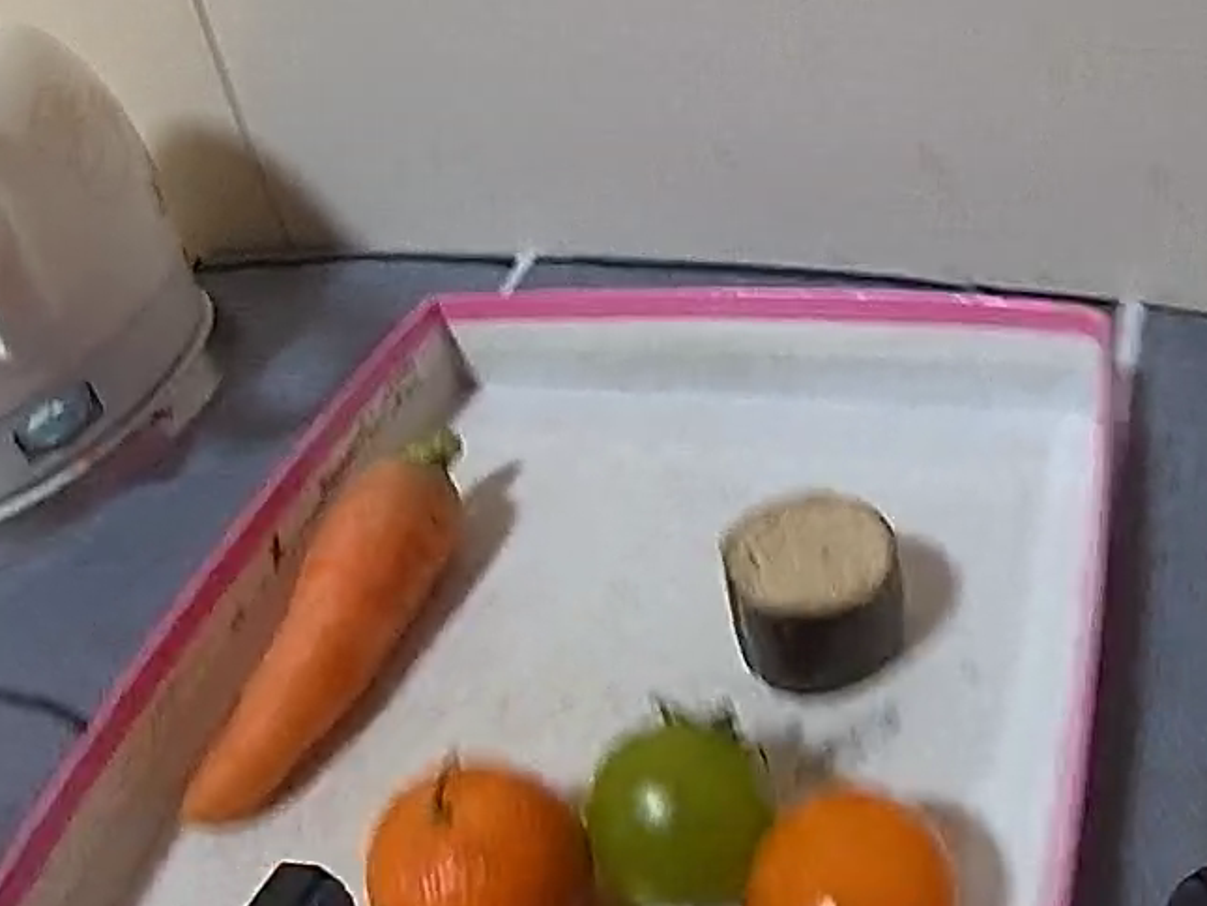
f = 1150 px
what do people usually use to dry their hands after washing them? a towel
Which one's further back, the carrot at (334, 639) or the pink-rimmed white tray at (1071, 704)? The carrot.
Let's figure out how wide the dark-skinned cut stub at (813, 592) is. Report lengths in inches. Roughly 1.3 in.
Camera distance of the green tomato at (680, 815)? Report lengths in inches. Roughly 7.2 in.
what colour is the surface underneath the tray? bluish grey
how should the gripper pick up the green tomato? close gently around its sides so it doesn't get squashed or bruised.
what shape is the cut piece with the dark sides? a short, stubby cylinder
